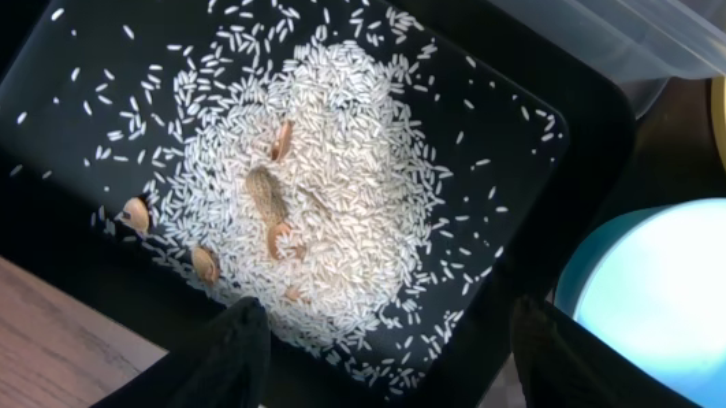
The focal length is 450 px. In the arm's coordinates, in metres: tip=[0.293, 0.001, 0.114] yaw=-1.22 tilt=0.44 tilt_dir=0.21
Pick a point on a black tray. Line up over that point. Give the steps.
Black tray: pixel (34, 234)
Going straight down, the gripper lands at: (367, 229)
Gap right in the image ≈ -0.144 m
Gap up in the image ≈ -0.001 m
Image right, in the arm's axes = (cos(yaw), sin(yaw)) = (cos(-1.22), sin(-1.22)) = (0.344, -0.939)
Image up, in the arm's axes = (-sin(yaw), cos(yaw)) = (0.939, 0.344)
Move = gap right * image right + gap up * image up = -0.144 * (0.344, -0.939) + (-0.001) * (0.939, 0.344) = (-0.050, 0.135) m
Target = tip + move = (0.293, 0.001) + (-0.050, 0.135) = (0.243, 0.136) m
Distance to move = sqrt((-0.050)^2 + 0.135^2) = 0.144 m
Lined up before the move (within 0.02 m)? 0.144 >= 0.02, so no
